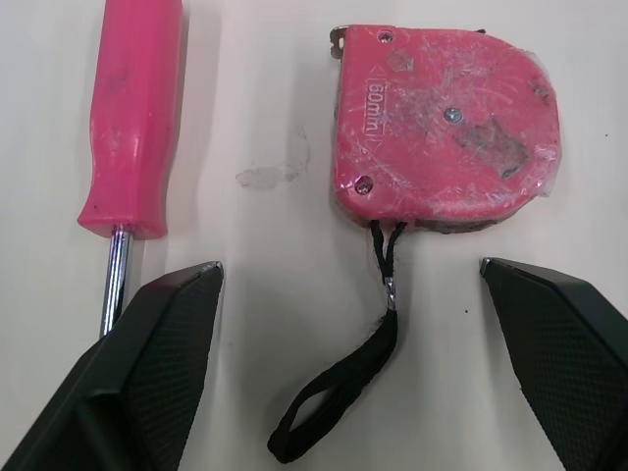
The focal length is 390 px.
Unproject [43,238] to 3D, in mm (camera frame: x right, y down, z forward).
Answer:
(-80, 1, 111)

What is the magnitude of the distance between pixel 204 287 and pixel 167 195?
0.040 metres

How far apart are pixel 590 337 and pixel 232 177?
9.3 centimetres

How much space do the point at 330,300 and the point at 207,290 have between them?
33mm

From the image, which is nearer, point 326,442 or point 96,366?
point 96,366

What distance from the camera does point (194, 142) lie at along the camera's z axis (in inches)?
4.57

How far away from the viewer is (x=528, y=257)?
0.344 ft

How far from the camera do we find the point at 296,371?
98 millimetres

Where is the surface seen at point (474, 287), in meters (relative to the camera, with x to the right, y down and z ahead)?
(0.042, 0.014, 0.103)

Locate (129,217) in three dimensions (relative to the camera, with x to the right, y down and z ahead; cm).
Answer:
(-4.9, -0.5, 9.9)

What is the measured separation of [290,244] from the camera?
10.8 cm

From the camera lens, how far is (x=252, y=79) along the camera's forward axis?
0.123m

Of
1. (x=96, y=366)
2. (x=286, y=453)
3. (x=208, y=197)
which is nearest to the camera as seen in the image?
(x=96, y=366)

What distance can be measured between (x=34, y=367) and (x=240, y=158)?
0.259 feet

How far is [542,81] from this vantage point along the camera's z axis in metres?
0.104

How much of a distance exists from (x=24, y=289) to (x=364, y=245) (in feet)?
0.315

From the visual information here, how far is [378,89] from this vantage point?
10.3cm

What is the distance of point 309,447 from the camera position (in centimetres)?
9.2

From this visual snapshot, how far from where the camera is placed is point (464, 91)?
0.102m

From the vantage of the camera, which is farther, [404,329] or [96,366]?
[404,329]

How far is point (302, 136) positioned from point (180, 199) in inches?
1.60

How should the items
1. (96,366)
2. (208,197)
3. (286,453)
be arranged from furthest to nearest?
(208,197) → (286,453) → (96,366)
